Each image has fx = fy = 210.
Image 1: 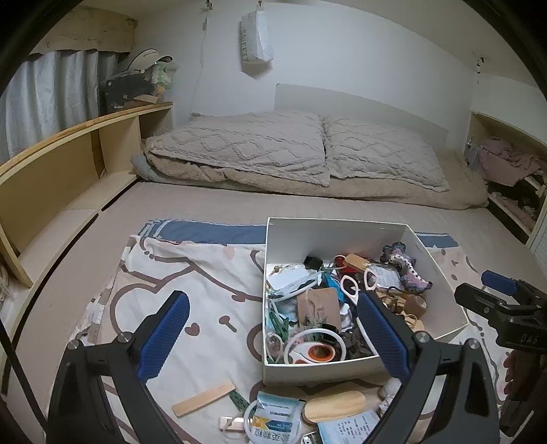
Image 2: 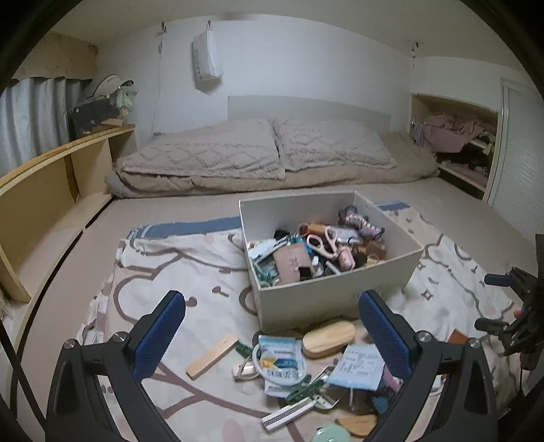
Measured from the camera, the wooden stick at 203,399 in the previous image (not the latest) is 20cm away.
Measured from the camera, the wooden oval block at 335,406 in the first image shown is 19cm away.
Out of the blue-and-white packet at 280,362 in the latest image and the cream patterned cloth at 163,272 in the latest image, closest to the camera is the blue-and-white packet.
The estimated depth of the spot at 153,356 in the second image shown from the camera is 7cm.
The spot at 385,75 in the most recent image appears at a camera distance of 101cm.
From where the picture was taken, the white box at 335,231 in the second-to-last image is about 40cm away.
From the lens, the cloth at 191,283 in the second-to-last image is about 37cm away.
